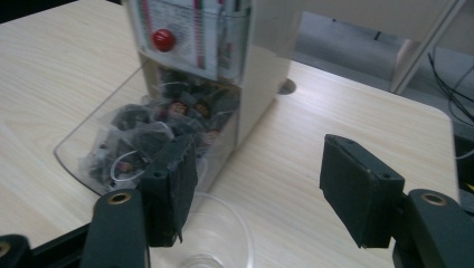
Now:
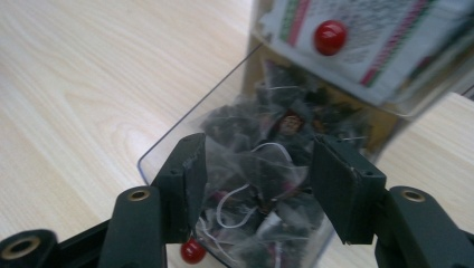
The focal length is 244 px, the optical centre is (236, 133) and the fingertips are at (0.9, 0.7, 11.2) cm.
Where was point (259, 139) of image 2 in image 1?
[151, 121]
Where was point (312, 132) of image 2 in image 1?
[197, 113]
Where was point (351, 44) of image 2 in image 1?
[181, 42]
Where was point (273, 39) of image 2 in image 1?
[145, 50]
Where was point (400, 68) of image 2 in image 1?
[211, 52]
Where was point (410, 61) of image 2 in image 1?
[213, 46]
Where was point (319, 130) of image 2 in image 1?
[201, 111]
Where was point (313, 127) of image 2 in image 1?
[196, 110]
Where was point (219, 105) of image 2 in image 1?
[124, 104]
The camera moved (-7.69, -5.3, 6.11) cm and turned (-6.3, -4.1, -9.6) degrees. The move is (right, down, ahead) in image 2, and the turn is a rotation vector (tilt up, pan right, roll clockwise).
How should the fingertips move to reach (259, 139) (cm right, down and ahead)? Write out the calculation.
Match in image 1: (151, 121)
Lens distortion: small
With the camera's turn undone = (151, 121) rotated by (6.3, 4.1, 9.6) degrees = (174, 82)
Shift in x = 174 - 259 = -85 px
Pixels from centre = 174 - 236 = -62 px
Depth = (focal length * move right - pixels from centre * move ahead) / shift = (244 * (-7.69) - (-62) * 6.11) / (-85) = (-1876.36 - (-378.82)) / (-85) = -1497.54 / (-85) = 17.6 cm
Right of the camera = (x - centre x) * depth / focal length = (259 - 236) * 17.6 / 244 = 1.7 cm
Down from the camera = (y - centre y) * depth / focal length = (139 - 133) * 17.6 / 244 = 0.4 cm
From the fingertips = (right, down, depth) - fingertips = (1.7, 0.4, 17.6) - (0.9, 0.7, 11.2) = (0.8, -0.3, 6.4) cm
Between the fingers? no
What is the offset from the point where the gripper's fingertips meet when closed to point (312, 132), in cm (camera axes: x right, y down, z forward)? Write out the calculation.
Match in image 1: (197, 113)
Lens distortion: small
With the camera's turn undone = (197, 113) rotated by (6.3, 4.1, 9.6) degrees = (220, 81)
Shift in x = 220 - 312 = -92 px
Pixels from centre = 220 - 236 = -16 px
Depth = (focal length * move right - pixels from centre * move ahead) / shift = (244 * (-7.69) - (-16) * 6.11) / (-92) = (-1876.36 - (-97.76)) / (-92) = -1778.6 / (-92) = 19.3 cm
Right of the camera = (x - centre x) * depth / focal length = (312 - 236) * 19.3 / 244 = 6.0 cm
Down from the camera = (y - centre y) * depth / focal length = (132 - 133) * 19.3 / 244 = -0.1 cm
From the fingertips = (right, down, depth) - fingertips = (6.0, -0.1, 19.3) - (0.9, 0.7, 11.2) = (5.1, -0.8, 8.1) cm
Between the fingers? no
